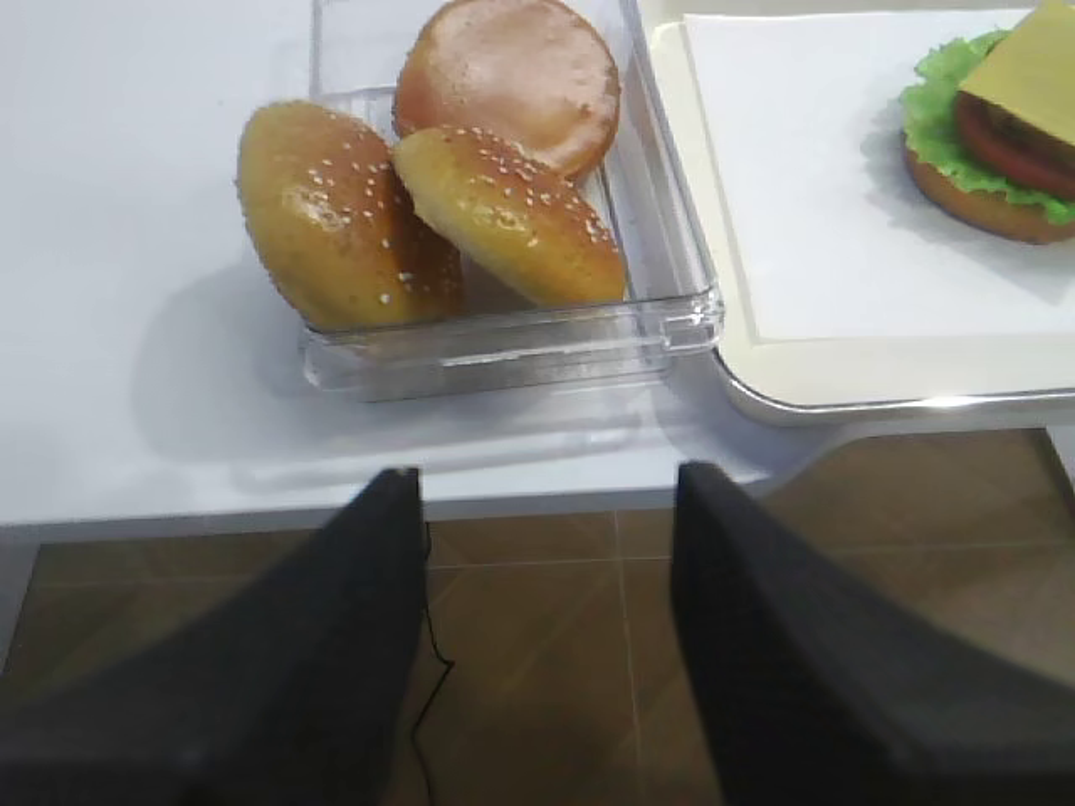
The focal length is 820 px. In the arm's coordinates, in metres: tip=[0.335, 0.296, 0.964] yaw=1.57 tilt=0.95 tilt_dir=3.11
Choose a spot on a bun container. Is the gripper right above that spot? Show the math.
Bun container: at (503, 345)
Spot straight below the gripper: (521, 722)
Gap right in the picture ≈ -0.008 m
Gap up in the picture ≈ 0.099 m
Picture right, in the arm's axes = (cos(yaw), sin(yaw)) = (cos(1.57), sin(1.57)) = (0.001, 1.000)
Picture up, in the arm's axes = (-sin(yaw), cos(yaw)) = (-1.000, 0.001)
Move = gap right × picture right + gap up × picture up = -0.008 × (0.001, 1.000) + 0.099 × (-1.000, 0.001) = (-0.099, -0.008) m
Goal = tip + move = (0.335, 0.296) + (-0.099, -0.008) = (0.236, 0.288) m
Length of the move = √((-0.099)² + (-0.008)²) = 0.099 m
Lined up (within 0.02 m)? 0.099 ≥ 0.02, so no
